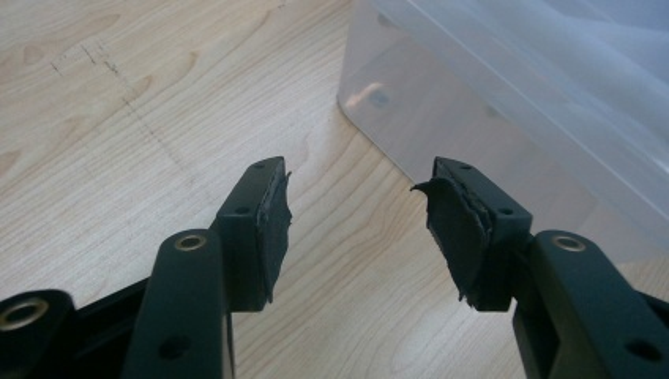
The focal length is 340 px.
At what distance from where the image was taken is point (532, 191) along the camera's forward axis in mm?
147

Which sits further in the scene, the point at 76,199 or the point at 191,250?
the point at 76,199

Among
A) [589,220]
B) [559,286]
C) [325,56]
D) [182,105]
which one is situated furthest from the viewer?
[325,56]

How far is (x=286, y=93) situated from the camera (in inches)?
8.84

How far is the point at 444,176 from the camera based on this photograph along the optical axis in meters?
0.107

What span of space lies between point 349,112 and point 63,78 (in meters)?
0.180

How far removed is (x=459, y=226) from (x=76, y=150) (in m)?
0.213

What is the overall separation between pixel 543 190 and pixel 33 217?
0.821ft

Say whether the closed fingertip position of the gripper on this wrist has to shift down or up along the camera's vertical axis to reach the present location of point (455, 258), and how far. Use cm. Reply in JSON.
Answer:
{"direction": "down", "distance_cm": 2.4}

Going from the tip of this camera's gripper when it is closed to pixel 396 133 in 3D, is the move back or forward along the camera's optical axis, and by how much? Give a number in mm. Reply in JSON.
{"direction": "forward", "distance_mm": 86}

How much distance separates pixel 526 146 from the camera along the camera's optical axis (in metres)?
0.132

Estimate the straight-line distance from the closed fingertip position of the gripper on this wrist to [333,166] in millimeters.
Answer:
102

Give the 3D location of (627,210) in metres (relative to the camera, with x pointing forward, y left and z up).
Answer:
(0.110, -0.095, -0.007)

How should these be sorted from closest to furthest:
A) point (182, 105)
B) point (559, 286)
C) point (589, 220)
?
1. point (559, 286)
2. point (589, 220)
3. point (182, 105)

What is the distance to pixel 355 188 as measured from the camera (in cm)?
20.5

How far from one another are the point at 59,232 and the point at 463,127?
0.211m

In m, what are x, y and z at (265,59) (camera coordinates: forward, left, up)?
(0.233, 0.047, 0.089)

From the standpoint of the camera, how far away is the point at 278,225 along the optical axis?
94 millimetres

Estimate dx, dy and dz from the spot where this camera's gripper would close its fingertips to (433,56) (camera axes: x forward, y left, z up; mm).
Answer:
(32, -36, 50)

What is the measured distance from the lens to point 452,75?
13.9 cm

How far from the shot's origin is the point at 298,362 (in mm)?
169

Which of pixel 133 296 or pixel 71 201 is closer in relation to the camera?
pixel 133 296

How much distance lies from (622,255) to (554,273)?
0.096 m

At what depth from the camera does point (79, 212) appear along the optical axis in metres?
0.184

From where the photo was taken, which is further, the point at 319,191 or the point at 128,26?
the point at 128,26

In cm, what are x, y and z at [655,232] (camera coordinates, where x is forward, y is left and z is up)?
(10.8, -10.2, -1.4)

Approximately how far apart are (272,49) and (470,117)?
0.496ft
